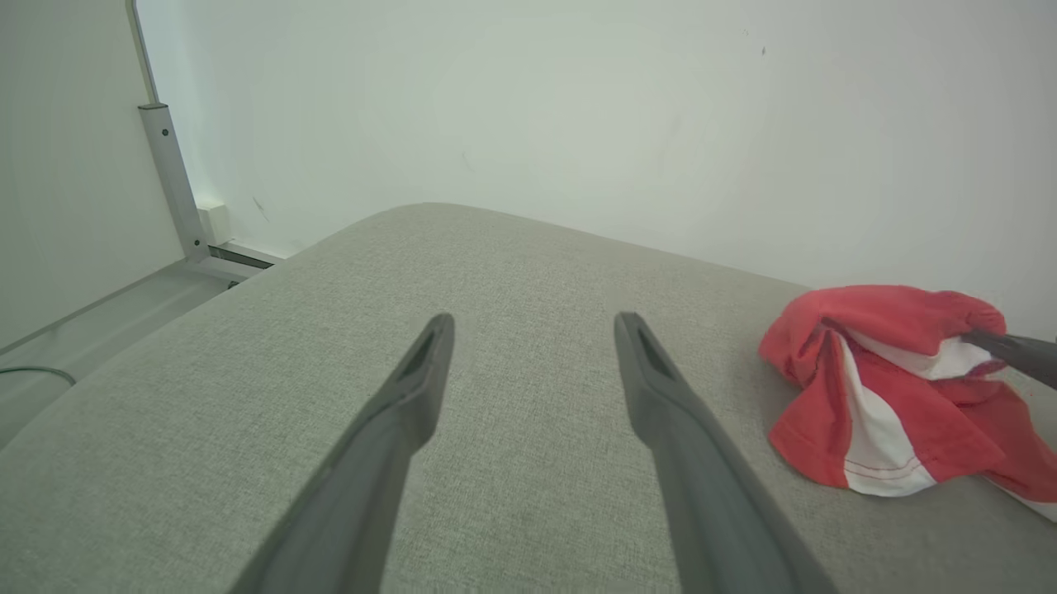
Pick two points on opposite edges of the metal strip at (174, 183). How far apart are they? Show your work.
Actual span ≈ 29.8 cm
Opposite edges: (152, 104), (197, 261)
Span in pixels = sqrt((197 - 152)^2 + (261 - 104)^2) = 163 px
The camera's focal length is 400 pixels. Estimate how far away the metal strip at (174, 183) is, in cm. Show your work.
Distance = focal length * actual span / span in pixels = 400 * 29.8 / 163 = 73.1 cm
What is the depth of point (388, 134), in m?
0.68
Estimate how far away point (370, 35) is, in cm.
61.0
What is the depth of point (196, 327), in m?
0.28
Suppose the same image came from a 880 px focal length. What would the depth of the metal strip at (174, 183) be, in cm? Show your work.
Distance = focal length * actual span / span in pixels = 880 * 29.8 / 163 = 160.9 cm
